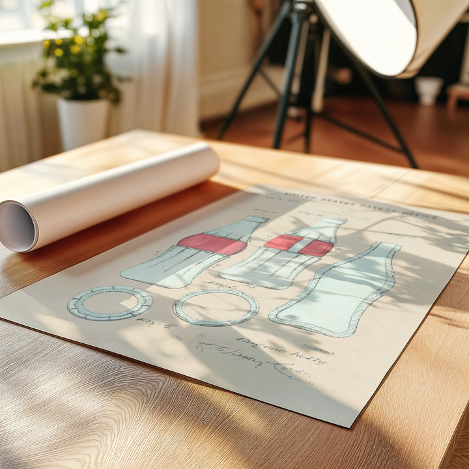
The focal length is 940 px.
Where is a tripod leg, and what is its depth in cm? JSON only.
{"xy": [289, 71], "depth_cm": 436.6}
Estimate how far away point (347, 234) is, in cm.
278.5
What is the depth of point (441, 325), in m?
2.288
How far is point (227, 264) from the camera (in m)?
2.571
